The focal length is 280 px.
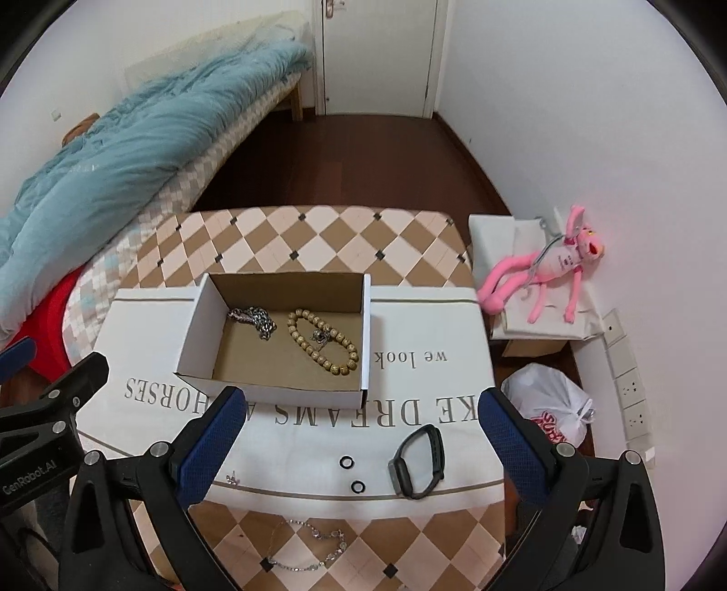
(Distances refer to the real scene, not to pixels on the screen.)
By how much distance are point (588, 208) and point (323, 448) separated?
88.8 centimetres

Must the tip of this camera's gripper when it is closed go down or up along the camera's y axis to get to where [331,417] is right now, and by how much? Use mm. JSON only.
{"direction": "down", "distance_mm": 73}

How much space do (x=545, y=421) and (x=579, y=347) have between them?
1.041 feet

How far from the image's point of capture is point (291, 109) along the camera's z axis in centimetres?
176.3

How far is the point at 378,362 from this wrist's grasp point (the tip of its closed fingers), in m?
0.175

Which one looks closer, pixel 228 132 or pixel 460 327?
pixel 460 327

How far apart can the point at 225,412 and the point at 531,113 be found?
1.234m

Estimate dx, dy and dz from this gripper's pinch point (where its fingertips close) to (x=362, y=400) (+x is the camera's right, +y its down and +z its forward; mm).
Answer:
(0, 45, 113)

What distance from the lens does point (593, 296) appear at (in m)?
0.590

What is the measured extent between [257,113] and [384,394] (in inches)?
45.37

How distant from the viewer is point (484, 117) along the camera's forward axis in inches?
43.75

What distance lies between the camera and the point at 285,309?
0.330 meters

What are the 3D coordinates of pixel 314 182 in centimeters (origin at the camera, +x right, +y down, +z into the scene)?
(-22.8, -61.8, 125.3)

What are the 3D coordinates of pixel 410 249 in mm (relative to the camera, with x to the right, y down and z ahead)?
(72, -86, 396)

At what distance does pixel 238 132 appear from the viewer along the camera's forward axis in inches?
29.96

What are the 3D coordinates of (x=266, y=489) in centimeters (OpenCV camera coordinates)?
(-9.3, 17.7, 22.3)

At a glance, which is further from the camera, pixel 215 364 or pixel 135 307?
pixel 135 307

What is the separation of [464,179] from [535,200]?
1.887 ft

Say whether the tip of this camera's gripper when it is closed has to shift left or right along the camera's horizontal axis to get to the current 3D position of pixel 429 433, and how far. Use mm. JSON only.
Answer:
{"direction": "right", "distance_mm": 68}

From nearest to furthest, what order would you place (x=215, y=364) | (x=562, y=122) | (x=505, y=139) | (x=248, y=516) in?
(x=248, y=516)
(x=215, y=364)
(x=562, y=122)
(x=505, y=139)

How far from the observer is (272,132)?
164.3 cm

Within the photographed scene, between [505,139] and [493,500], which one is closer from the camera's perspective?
[493,500]

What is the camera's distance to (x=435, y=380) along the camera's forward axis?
29.2 centimetres

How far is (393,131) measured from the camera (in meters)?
1.643

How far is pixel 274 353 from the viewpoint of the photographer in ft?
0.995

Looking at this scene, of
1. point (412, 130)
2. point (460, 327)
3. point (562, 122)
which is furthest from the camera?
point (412, 130)

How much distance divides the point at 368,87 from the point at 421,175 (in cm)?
105.9
